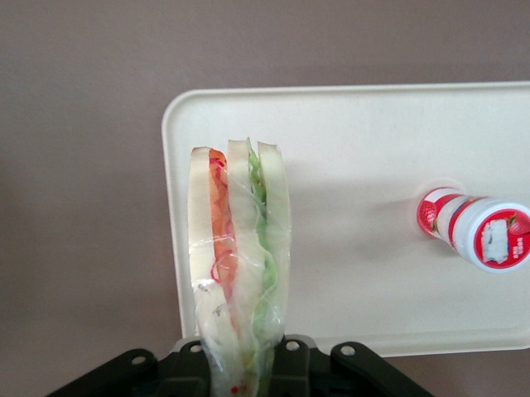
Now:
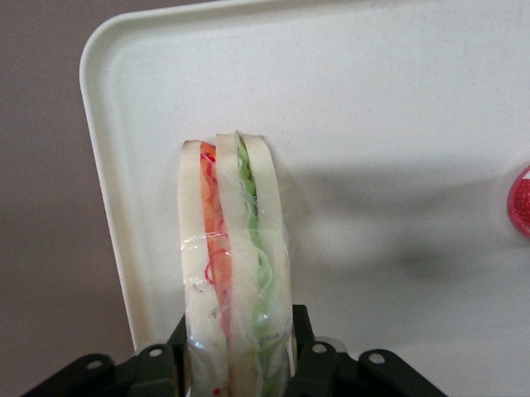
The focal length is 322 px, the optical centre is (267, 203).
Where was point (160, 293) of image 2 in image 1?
hidden
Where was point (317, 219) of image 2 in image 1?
[306, 220]
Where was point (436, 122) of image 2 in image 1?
[378, 165]
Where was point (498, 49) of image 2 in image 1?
[411, 127]
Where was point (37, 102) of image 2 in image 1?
[125, 137]
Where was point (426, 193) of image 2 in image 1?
[371, 206]
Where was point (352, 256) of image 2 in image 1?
[326, 244]
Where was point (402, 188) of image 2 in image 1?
[357, 203]
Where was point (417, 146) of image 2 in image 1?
[367, 178]
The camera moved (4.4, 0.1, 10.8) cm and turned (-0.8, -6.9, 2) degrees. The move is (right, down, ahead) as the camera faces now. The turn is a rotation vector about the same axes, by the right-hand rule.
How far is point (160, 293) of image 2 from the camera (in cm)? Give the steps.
In image 1: hidden, so can't triangulate
Depth by eye ≈ 21.0 cm
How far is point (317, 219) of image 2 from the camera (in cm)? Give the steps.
In image 1: (306, 220)
Lens distortion: small
With the camera's turn undone = (306, 220) rotated by (0.8, 6.9, -2) degrees = (347, 214)
Shift in x = 347 - 317 = 30 px
Pixels from centre = 347 - 267 = 80 px
Depth = (focal length × move right - pixels from centre × move ahead) / shift = (322 × 4.4 - 80 × 10.8) / 30 = (1416.8 - 864) / 30 = 552.8 / 30 = 18.4 cm
